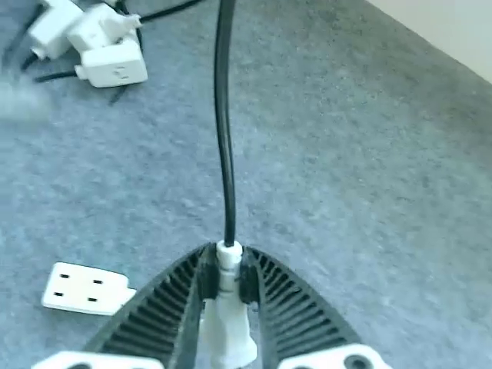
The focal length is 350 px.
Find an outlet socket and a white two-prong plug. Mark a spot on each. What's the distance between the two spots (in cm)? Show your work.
Outlet socket: pixel (83, 288), depth ≈ 23.4 cm
White two-prong plug: pixel (224, 324), depth ≈ 12.4 cm
Difference in the image plane ≈ 10.7 cm
Depth difference = 23.4 − 12.4 = 11.0 cm
Total distance = √(difference in the image plane² + depth difference²) = √(10.7² + 11.0²) = 15.3 cm
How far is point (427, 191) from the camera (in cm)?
32.2
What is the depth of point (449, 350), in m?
0.269
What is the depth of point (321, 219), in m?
0.296
